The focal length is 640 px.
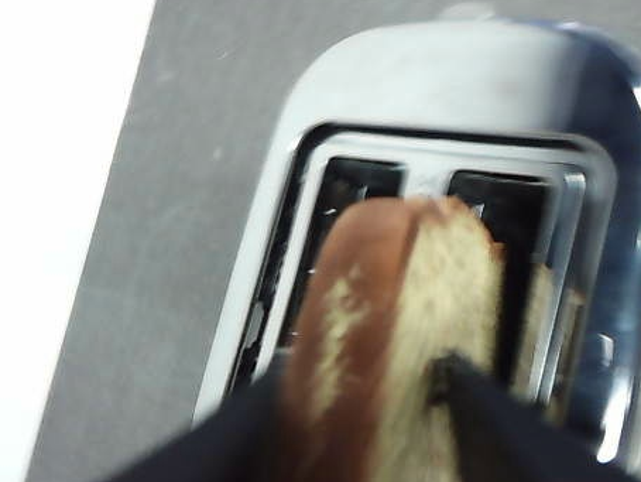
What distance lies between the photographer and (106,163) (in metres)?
0.618

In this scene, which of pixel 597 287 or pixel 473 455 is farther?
pixel 597 287

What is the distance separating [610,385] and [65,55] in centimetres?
53.8

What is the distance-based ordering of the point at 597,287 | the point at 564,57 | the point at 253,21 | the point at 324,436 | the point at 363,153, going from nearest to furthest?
the point at 324,436
the point at 597,287
the point at 564,57
the point at 363,153
the point at 253,21

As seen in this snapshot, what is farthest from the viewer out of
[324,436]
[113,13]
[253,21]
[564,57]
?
[113,13]

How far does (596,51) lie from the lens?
20.1 cm

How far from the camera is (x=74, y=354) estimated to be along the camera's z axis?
0.596 meters

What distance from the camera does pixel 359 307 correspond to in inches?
3.78

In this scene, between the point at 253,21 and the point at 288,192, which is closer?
the point at 288,192

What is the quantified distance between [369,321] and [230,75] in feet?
1.624

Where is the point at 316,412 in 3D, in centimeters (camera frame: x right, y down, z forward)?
(0.0, 2.5, 9.3)

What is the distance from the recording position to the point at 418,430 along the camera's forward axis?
106 mm

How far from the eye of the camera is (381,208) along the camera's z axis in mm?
108

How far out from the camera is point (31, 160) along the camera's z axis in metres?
0.560

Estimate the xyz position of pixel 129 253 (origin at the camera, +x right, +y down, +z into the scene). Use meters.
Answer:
(-0.168, 0.011, 0.582)

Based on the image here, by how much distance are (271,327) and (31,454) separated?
442 mm

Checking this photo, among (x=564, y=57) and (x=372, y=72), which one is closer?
(x=564, y=57)

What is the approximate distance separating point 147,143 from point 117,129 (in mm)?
44

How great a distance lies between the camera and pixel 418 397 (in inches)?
4.18

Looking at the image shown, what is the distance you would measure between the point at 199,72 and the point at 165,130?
6.0cm

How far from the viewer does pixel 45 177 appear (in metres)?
0.572

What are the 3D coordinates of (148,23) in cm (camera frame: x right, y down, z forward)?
(-16.5, -21.1, 63.8)

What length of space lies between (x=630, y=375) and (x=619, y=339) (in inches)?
0.41
